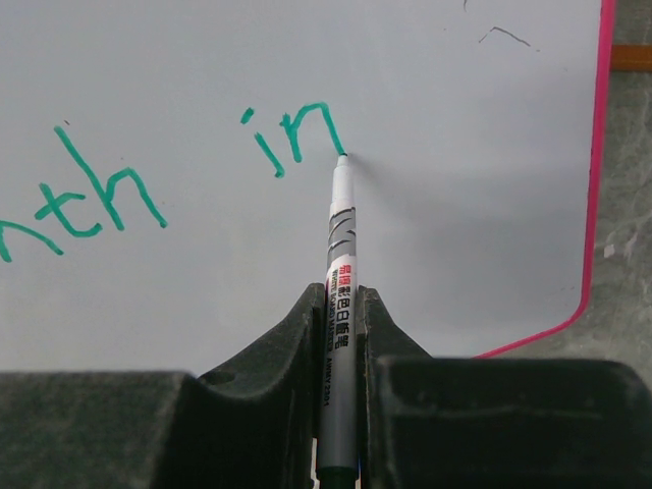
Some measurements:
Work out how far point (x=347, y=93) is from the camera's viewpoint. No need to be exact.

roughly 17 cm

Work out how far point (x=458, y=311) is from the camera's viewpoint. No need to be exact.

roughly 27 cm

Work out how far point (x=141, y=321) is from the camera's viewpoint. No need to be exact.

roughly 24 cm

